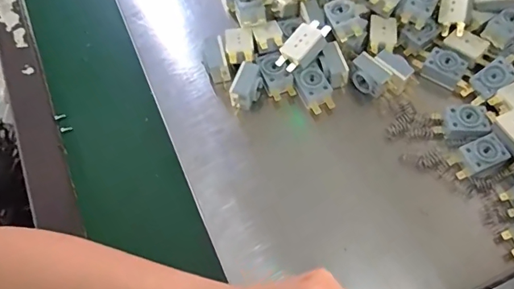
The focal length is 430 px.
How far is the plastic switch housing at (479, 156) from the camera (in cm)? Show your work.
Edges: (455, 174), (507, 149)
Actual size ≈ 5.0 cm
Size in pixels = √((507 - 455)² + (174 - 149)²) = 58 px
Depth = focal length · actual size / size in pixels = 430 · 5.0 / 58 = 37.1 cm
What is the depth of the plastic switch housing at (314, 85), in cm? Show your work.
Edges: (309, 65), (331, 109)
Actual size ≈ 4.7 cm
Size in pixels = √((331 - 309)² + (109 - 65)²) = 49 px
Depth = focal length · actual size / size in pixels = 430 · 4.7 / 49 = 41.2 cm
